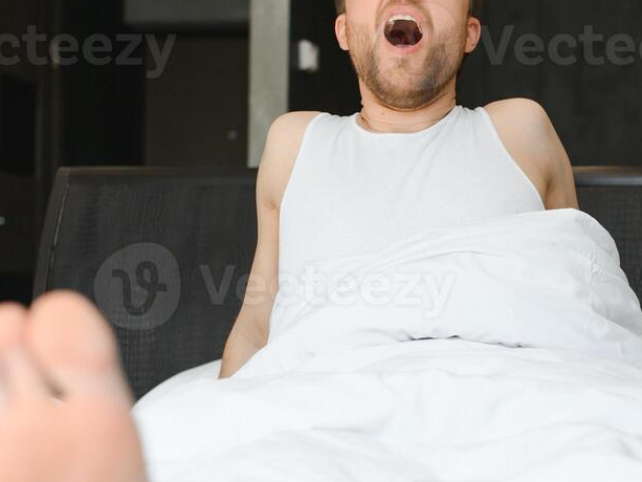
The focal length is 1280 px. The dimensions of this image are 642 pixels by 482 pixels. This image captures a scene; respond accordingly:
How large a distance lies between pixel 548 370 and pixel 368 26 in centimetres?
84

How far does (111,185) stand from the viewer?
2360mm

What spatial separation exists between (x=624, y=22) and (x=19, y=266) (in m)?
2.78

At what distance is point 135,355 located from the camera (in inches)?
88.9

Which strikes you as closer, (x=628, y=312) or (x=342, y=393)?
(x=342, y=393)

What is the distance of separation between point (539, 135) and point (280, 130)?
1.27 feet

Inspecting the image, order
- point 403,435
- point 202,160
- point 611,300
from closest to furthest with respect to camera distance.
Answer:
point 403,435 → point 611,300 → point 202,160

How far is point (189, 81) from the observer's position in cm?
710

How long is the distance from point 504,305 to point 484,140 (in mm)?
496

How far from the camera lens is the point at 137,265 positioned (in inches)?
90.3

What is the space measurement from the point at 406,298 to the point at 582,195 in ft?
2.87

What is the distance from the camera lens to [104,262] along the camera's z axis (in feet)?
7.59

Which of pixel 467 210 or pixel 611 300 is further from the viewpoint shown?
pixel 467 210

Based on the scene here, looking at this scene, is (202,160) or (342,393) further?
(202,160)

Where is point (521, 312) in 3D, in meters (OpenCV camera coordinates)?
(0.20, 0.07, 1.29)

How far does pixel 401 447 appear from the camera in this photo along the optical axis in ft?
3.46

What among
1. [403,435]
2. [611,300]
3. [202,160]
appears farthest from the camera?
[202,160]

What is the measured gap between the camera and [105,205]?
235cm

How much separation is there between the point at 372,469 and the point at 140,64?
6.32 meters

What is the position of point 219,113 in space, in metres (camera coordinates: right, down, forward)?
(-0.53, -0.68, 7.06)

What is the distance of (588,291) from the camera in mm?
1330

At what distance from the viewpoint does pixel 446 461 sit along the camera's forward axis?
1.01 meters

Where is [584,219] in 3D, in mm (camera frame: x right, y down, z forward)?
(295, -25, 1420)
